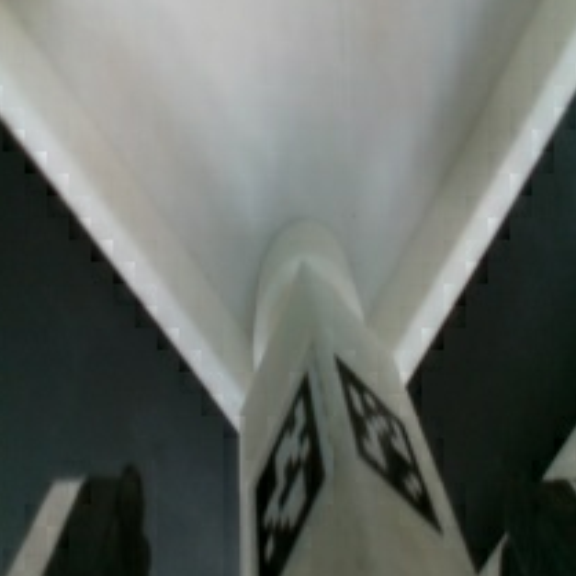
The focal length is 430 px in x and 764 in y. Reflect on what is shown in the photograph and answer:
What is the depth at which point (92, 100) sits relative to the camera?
14.2 centimetres

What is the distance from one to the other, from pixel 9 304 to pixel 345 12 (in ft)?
0.42

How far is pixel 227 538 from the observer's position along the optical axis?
173 mm

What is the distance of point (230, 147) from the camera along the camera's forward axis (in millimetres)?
144

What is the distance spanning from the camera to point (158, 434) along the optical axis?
0.17 metres

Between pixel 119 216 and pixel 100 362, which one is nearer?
pixel 119 216

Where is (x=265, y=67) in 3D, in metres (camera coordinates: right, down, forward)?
(-0.007, -0.040, 0.140)

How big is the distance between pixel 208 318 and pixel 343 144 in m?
0.06

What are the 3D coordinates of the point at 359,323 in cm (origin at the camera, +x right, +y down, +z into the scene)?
(1.9, 0.5, 11.3)

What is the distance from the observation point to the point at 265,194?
14.7 centimetres

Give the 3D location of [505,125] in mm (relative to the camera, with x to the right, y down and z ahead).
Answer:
(70, -29, 138)

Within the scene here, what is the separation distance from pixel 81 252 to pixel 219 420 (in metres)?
0.06

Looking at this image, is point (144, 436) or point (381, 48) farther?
point (144, 436)

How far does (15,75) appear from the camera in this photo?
0.401 ft

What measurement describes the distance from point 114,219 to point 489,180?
4.38 inches

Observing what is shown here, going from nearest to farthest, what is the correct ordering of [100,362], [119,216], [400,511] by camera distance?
[400,511] → [119,216] → [100,362]

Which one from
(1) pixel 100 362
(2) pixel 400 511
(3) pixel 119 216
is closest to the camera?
(2) pixel 400 511

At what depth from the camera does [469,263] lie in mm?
129

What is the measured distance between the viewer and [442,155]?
0.475 feet

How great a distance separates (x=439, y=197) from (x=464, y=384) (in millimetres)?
44

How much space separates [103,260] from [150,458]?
0.05m

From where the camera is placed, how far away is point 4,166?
147mm

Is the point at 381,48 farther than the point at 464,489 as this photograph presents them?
No
